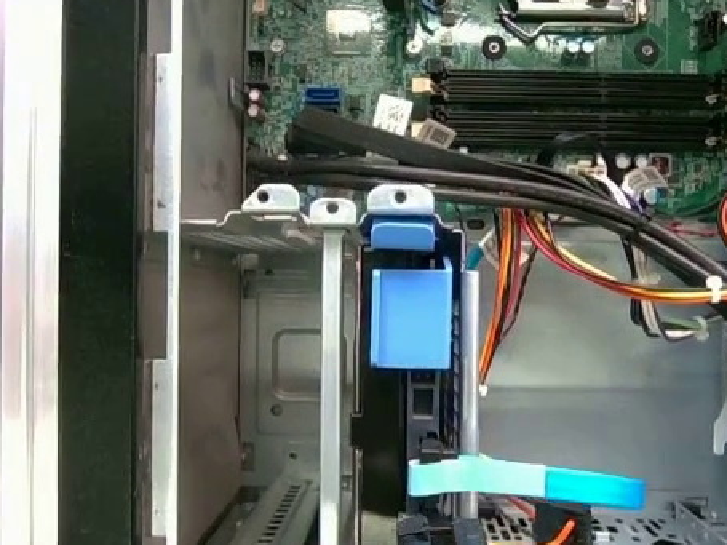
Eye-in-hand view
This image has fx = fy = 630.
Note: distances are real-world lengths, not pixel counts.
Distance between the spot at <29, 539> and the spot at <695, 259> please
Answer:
Roughly 35.1 cm.
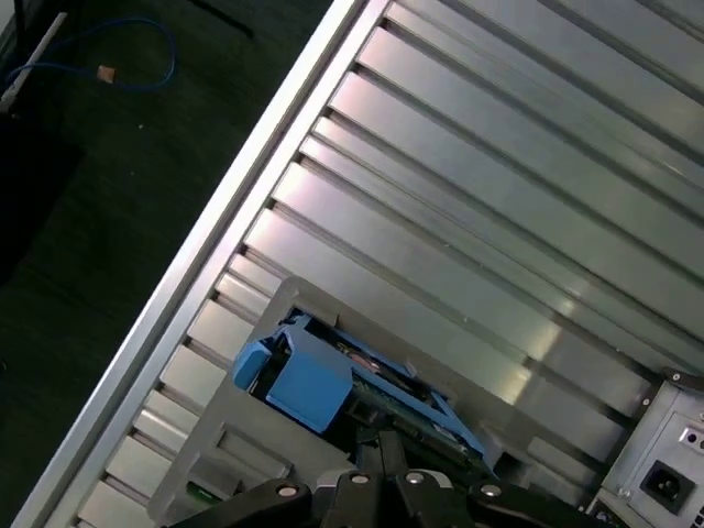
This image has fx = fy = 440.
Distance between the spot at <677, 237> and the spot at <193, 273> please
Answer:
Roughly 36.7 cm.
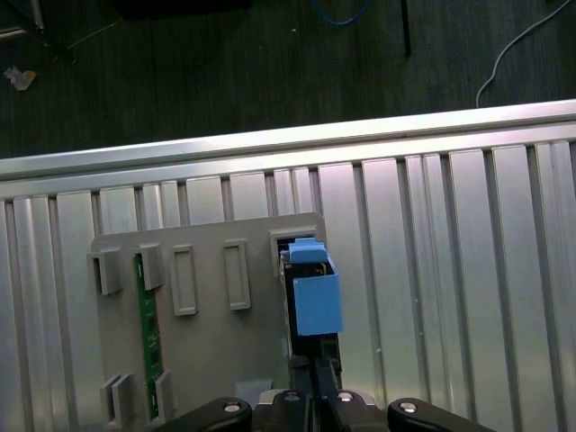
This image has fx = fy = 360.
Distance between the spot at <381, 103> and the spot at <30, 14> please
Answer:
Roughly 110.0 cm.
